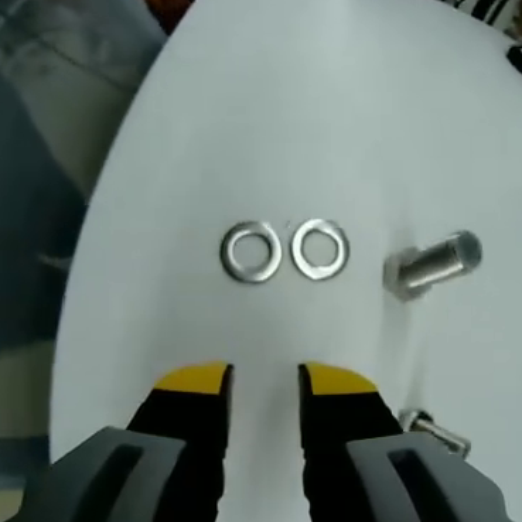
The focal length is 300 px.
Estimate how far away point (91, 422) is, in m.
0.142
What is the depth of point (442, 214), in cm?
17.9
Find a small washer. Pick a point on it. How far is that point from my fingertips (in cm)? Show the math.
Where the fingertips would meet: at (262, 370), depth ≈ 12.5 cm
Small washer: at (321, 227), depth ≈ 17.7 cm
Forward = object depth − fingertip depth = 17.7 − 12.5 = 5.2 cm
Right of the fingertips ≈ 3.7 cm
Down from the fingertips ≈ -6.6 cm
Distance = √(forward² + right² + down²) = √(5.2² + 3.7² + (-6.6)²) = 9.2 cm
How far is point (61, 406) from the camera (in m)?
0.144
